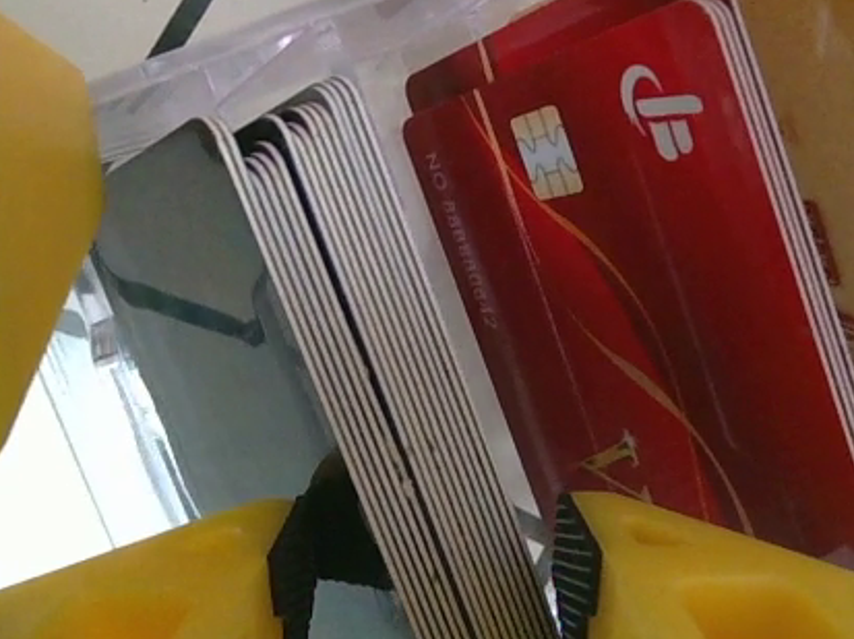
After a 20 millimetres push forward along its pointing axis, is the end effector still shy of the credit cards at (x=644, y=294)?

No.

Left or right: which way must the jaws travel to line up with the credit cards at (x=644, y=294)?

Right.

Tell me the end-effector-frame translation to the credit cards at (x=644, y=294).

Right 23 millimetres / up 27 millimetres / forward 10 millimetres.

